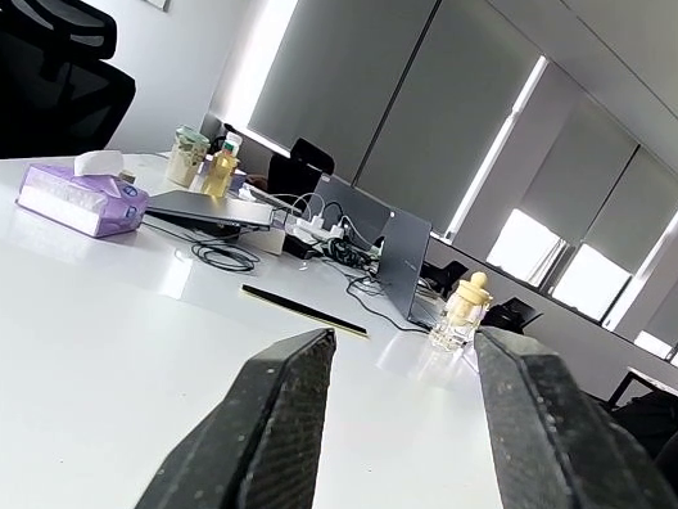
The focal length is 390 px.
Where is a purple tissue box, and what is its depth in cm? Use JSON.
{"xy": [94, 205], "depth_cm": 49.5}
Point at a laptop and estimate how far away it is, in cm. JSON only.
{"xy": [405, 230], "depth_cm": 100.5}
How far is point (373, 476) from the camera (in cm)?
34.3
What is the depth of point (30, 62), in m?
1.19
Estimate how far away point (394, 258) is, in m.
1.05
